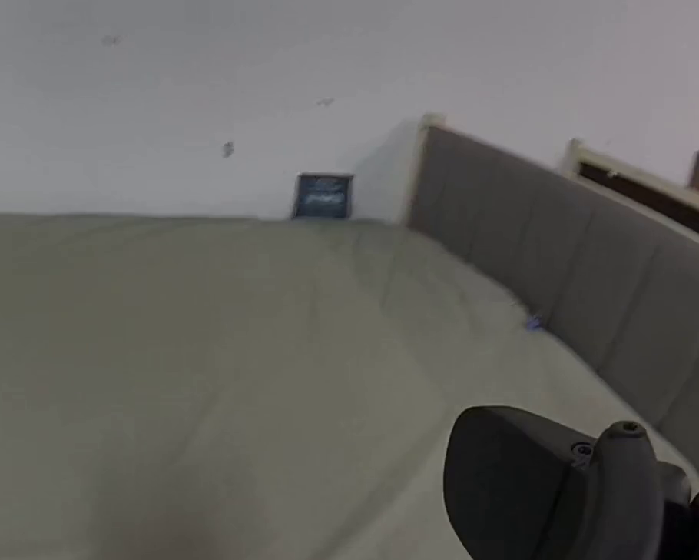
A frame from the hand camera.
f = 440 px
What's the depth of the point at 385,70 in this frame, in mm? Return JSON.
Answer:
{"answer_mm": 1221}
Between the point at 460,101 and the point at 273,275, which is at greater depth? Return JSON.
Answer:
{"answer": "point at 460,101"}
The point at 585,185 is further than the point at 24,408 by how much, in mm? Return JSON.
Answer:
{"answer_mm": 365}
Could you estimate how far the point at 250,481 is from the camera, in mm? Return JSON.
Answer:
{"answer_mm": 475}
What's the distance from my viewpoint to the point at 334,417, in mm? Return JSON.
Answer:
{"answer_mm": 601}
